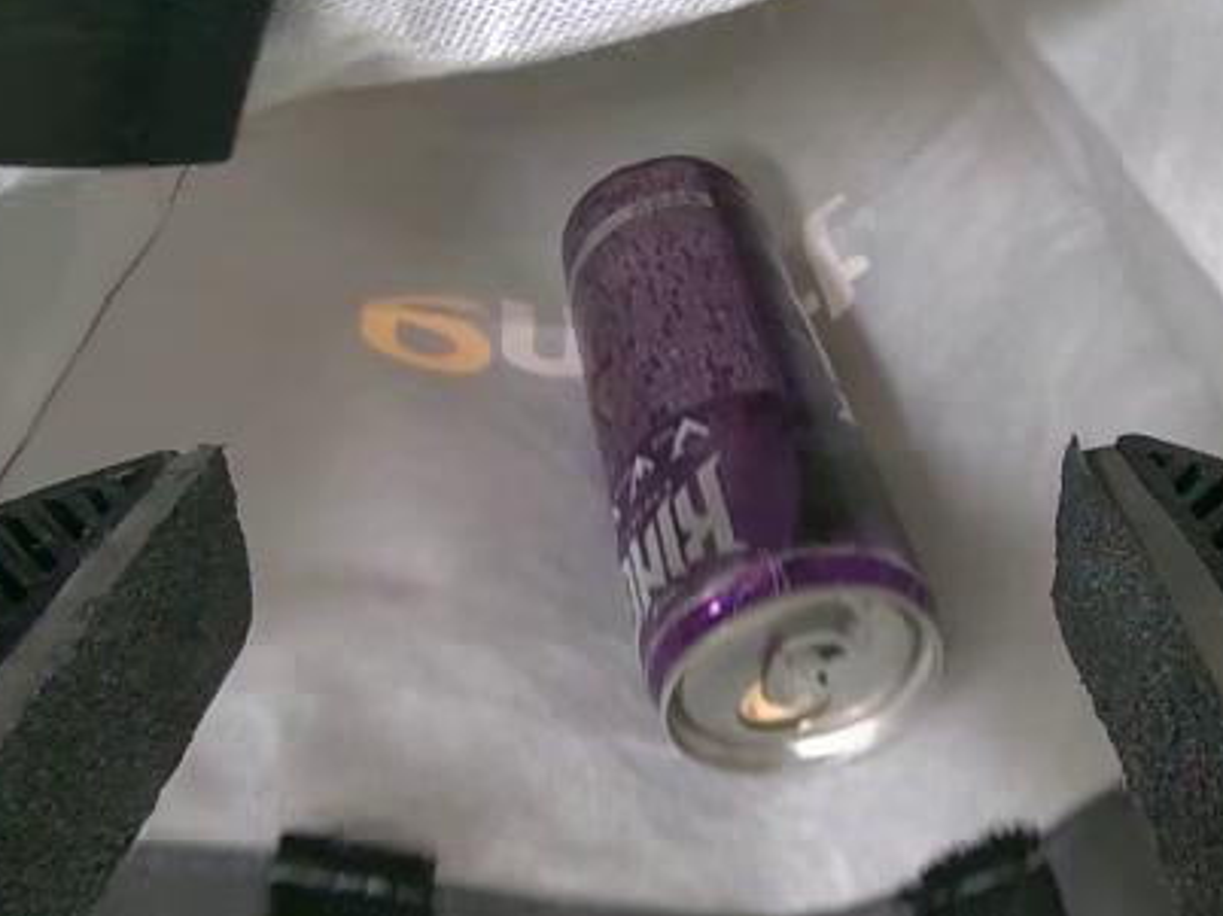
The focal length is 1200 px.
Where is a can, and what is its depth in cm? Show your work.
Location: (728, 433)
Edge pixels: (605, 488), (858, 434)
Size in pixels = sqrt((858 - 605)^2 + (488 - 434)^2) = 259 px
True size ≈ 5.2 cm
Distance = focal length * true size / size in pixels = 1200 * 5.2 / 259 = 24.1 cm
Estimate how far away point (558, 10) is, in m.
0.15
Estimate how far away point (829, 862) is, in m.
0.22
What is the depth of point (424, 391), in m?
0.31
